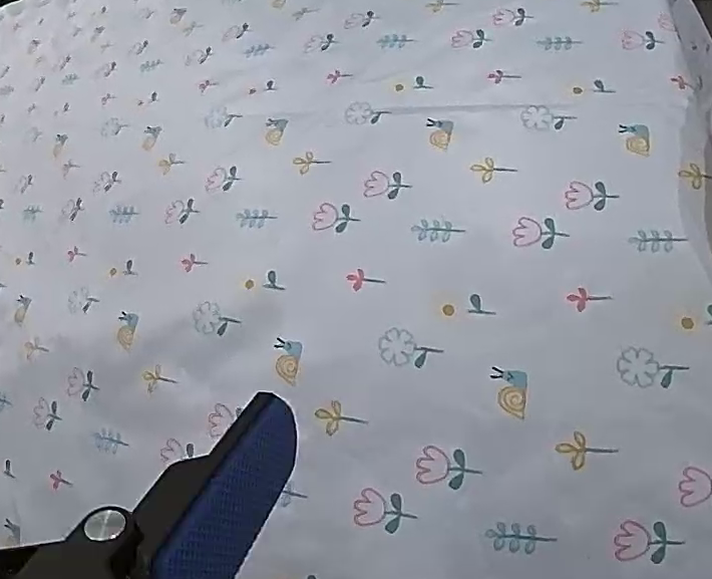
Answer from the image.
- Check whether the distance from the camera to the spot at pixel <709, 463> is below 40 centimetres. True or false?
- True.
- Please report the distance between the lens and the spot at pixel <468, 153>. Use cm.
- Roughly 29.1 centimetres.
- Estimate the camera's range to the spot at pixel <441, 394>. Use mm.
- Maybe 242 millimetres.
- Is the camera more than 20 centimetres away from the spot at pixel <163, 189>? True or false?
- True.
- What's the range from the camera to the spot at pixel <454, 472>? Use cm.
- 22.6 centimetres or so.
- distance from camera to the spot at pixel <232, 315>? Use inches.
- Somewhere near 11.5 inches.
